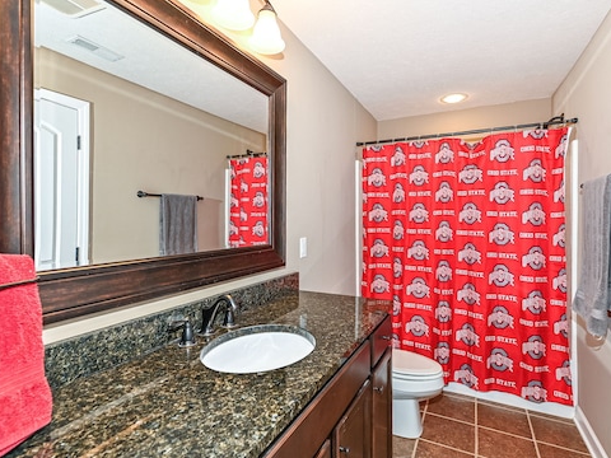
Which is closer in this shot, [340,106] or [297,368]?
[297,368]

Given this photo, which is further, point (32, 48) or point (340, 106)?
point (340, 106)

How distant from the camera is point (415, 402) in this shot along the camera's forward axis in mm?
2076

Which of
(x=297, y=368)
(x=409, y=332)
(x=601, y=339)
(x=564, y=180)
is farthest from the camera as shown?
(x=409, y=332)

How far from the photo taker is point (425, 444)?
1981mm

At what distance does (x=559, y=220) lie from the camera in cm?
217

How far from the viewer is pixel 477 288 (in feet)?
7.78

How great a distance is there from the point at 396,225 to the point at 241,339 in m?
1.75

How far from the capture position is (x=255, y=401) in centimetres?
76

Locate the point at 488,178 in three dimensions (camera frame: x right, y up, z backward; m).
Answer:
(1.25, 0.35, -2.33)

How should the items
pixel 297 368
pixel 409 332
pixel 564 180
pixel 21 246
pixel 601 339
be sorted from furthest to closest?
pixel 409 332
pixel 564 180
pixel 601 339
pixel 297 368
pixel 21 246

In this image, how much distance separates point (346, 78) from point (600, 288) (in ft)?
5.99

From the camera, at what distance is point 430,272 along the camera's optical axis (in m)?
2.51

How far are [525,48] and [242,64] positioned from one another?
1.64 metres

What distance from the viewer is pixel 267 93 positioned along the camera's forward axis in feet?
5.18

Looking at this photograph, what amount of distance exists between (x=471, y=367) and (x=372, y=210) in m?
1.33

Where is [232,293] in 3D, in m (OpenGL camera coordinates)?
(-0.30, -0.26, -1.38)

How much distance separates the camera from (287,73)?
5.66 feet

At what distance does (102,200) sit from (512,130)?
2.59m

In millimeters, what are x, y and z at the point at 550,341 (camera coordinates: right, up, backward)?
(1569, -718, -2207)

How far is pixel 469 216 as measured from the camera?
2392 millimetres

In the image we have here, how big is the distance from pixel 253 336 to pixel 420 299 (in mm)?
1698

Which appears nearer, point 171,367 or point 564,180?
point 171,367
